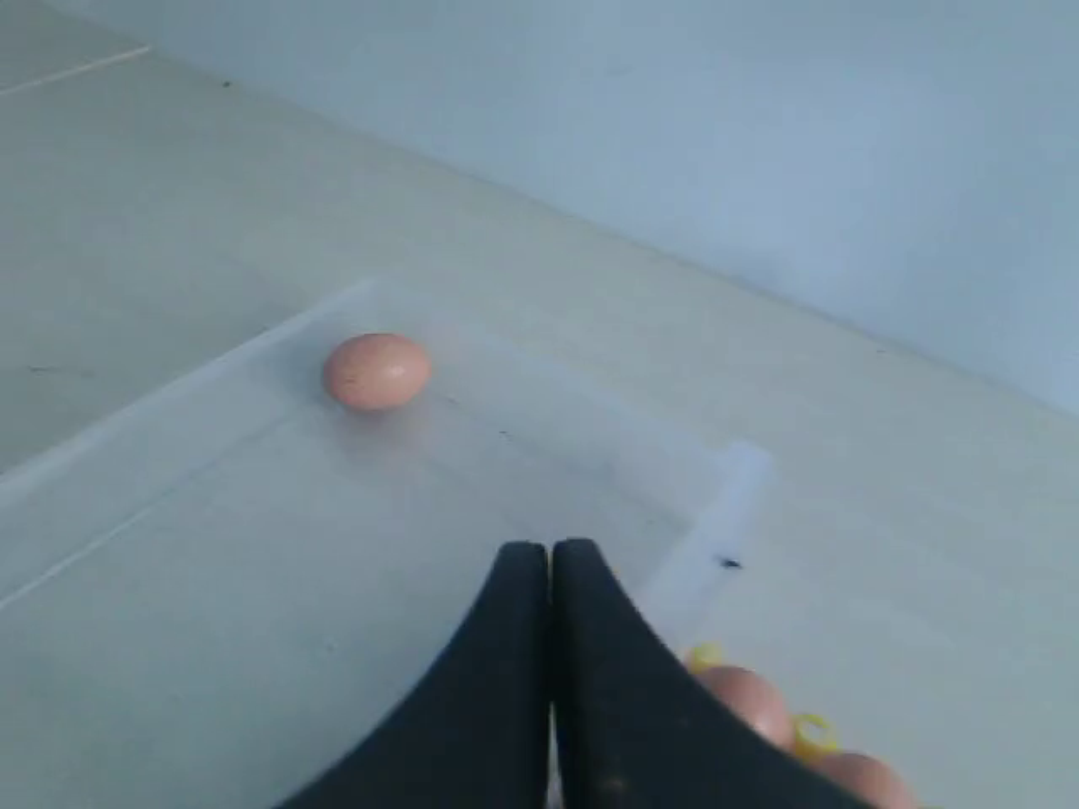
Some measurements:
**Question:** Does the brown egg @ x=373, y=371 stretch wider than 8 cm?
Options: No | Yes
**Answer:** No

